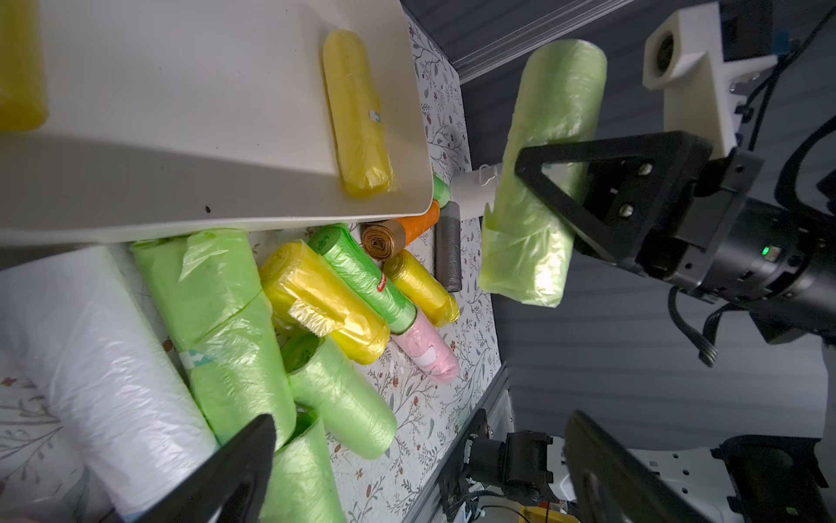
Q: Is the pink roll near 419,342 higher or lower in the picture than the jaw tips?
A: Higher.
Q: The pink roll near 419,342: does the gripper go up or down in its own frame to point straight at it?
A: Down.
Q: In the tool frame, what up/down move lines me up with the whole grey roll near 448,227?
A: 90 mm down.
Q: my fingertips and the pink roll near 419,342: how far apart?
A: 264 mm.
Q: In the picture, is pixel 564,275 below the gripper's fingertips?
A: No.
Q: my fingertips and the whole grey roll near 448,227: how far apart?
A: 420 mm.
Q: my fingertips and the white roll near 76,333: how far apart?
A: 150 mm.
